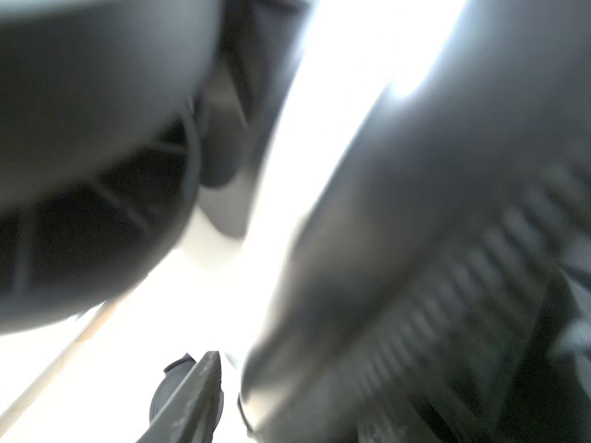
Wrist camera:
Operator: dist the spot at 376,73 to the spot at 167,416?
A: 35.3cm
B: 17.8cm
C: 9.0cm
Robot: C
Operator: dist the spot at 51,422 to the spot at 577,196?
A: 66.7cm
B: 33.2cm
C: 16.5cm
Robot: A
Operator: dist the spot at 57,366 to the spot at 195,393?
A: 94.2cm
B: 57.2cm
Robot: B
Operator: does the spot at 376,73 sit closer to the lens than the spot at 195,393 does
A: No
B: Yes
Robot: B
